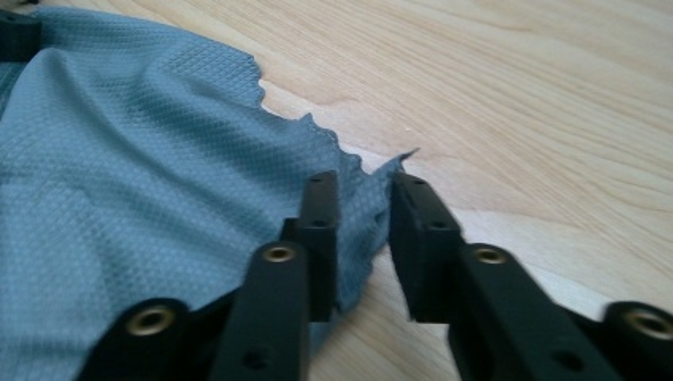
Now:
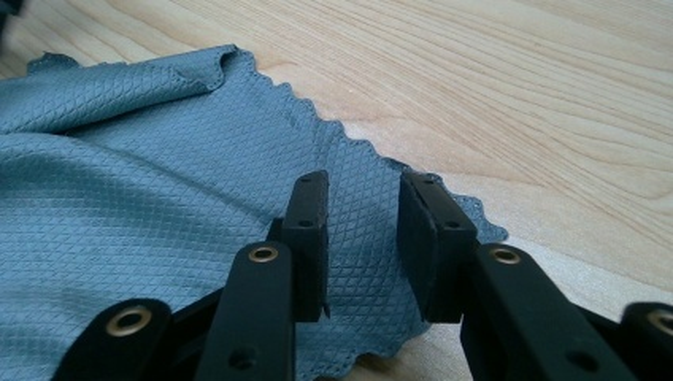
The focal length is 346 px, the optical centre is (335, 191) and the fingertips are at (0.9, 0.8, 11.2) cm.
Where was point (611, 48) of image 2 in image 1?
[651, 93]
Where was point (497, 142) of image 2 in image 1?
[540, 184]
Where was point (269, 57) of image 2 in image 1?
[332, 93]
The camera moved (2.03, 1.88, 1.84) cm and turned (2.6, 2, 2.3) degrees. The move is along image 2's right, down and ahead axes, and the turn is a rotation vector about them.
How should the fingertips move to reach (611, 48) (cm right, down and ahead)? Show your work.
Same point in image 1: (651, 93)
Lens distortion: small
Without the rotation = (651, 93) rotated by (-2.6, -2, -2.3) degrees = (622, 101)
Parallax in y = 101 - 48 = 53 px
Pixels from centre = 101 - 191 = -90 px
Depth = (focal length × move down - pixels from centre × move ahead) / parallax = (346 × 1.88 - (-90) × 1.84) / 53 = (650.48 - (-165.6)) / 53 = 816.08 / 53 = 15.4 cm
Right of the camera ≈ 12.5 cm
Down from the camera ≈ -6.5 cm
From the fingertips = (right, down, depth) - fingertips = (12.5, -6.5, 15.4) - (0.9, 0.8, 11.2) = (11.6, -7.3, 4.2) cm
Would closing now pinch that exact spot? no
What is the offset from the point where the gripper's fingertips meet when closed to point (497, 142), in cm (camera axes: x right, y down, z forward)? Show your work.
Same point in image 1: (540, 184)
Lens distortion: small
Without the rotation = (540, 184) rotated by (-2.6, -2, -2.3) degrees = (524, 192)
Parallax in y = 192 - 142 = 50 px
Pixels from centre = 192 - 191 = 1 px
Depth = (focal length × move down - pixels from centre × move ahead) / parallax = (346 × 1.88 - 1 × 1.84) / 50 = (650.48 - 1.84) / 50 = 648.64 / 50 = 13.0 cm
Right of the camera = (x - centre x) × depth / focal length = (497 - 335) × 13.0 / 346 = 6.1 cm
Down from the camera = (y - centre y) × depth / focal length = (142 - 191) × 13.0 / 346 = -1.8 cm
From the fingertips = (right, down, depth) - fingertips = (6.1, -1.8, 13.0) - (0.9, 0.8, 11.2) = (5.2, -2.6, 1.8) cm
Would closing now pinch that exact spot? no
